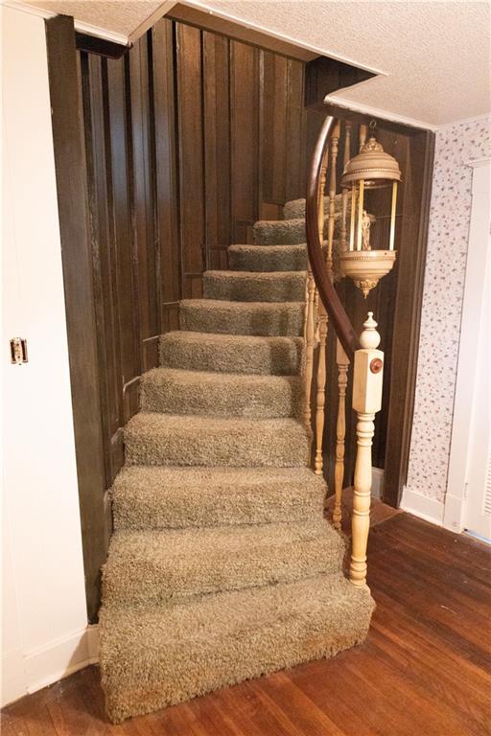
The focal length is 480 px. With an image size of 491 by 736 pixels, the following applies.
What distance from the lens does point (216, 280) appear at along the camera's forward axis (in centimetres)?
309

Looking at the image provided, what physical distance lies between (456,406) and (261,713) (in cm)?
179

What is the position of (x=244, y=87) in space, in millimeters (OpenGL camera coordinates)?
(-10, 1984, -3373)

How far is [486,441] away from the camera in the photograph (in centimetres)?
255

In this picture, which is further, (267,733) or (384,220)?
(384,220)

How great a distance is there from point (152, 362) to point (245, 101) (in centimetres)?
207

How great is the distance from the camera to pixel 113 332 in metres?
2.07

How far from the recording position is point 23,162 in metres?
1.42

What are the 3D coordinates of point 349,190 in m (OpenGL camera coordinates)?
(0.55, 0.94, -2.53)

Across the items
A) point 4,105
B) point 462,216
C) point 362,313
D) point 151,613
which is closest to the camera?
point 4,105

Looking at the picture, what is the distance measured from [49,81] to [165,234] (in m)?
1.33

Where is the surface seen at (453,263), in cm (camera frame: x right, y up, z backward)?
(113, 57, -258)

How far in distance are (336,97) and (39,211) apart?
141 cm

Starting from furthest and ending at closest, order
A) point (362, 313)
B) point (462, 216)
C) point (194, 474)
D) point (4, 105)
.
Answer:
point (362, 313) > point (462, 216) > point (194, 474) > point (4, 105)

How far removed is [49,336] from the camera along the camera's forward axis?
1.55 meters

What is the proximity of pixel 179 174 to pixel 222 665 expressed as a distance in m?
2.52

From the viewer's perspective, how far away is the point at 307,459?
225 cm

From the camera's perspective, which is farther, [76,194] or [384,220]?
[384,220]

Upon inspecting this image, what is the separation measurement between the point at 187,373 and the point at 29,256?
1.22 m

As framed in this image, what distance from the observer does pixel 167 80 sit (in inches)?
106

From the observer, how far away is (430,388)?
109 inches

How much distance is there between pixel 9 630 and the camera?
1.60 metres
